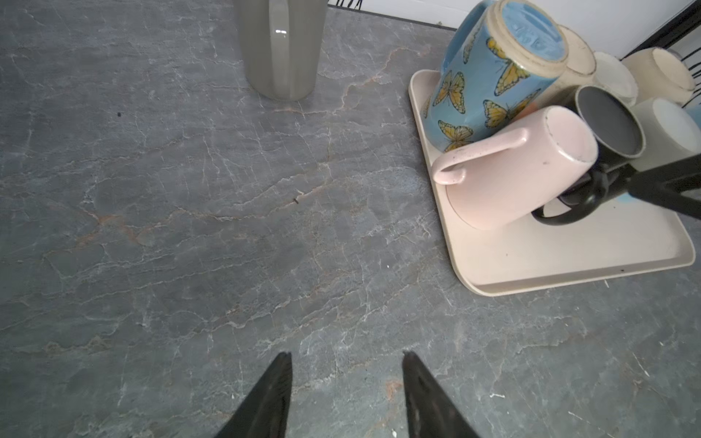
In pixel coordinates, is x of the grey mug near (281,26) minus x of the pink mug near (536,157) positive or negative?
negative

Which way, leftward or rightward in the camera's view, must the grey mug near (281,26) be slid to knock into the black mug near (614,125)?
rightward

